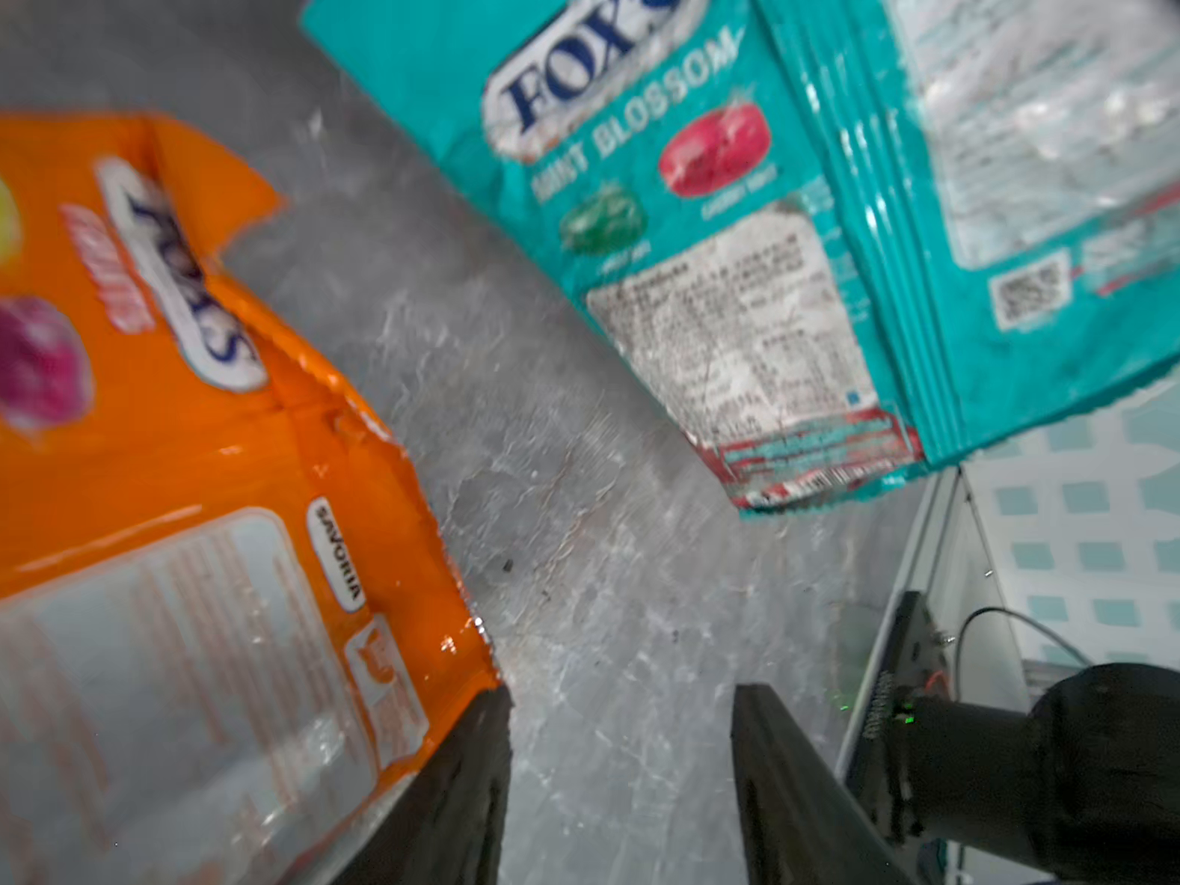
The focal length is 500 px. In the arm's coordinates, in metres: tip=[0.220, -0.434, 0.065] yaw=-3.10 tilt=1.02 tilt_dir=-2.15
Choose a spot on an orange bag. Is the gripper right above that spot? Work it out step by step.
Orange bag: at (123, 465)
Going straight down, the gripper lands at: (482, 687)
Error right in the picture: about -0.075 m
Error up in the picture: about 0.039 m
Picture right, in the arm's axes = (cos(yaw), sin(yaw)) = (cos(-3.10), sin(-3.10)) = (-0.999, -0.042)
Picture up, in the arm's axes = (-sin(yaw), cos(yaw)) = (0.042, -0.999)
Move = error right * picture right + error up * picture up = -0.075 * (-0.999, -0.042) + 0.039 * (0.042, -0.999) = (0.077, -0.036) m
New position = tip + move = (0.220, -0.434) + (0.077, -0.036) = (0.297, -0.470) m
Distance to move = sqrt(0.077^2 + (-0.036)^2) = 0.085 m
Lined up (within 0.02 m)? 0.085 >= 0.02, so no
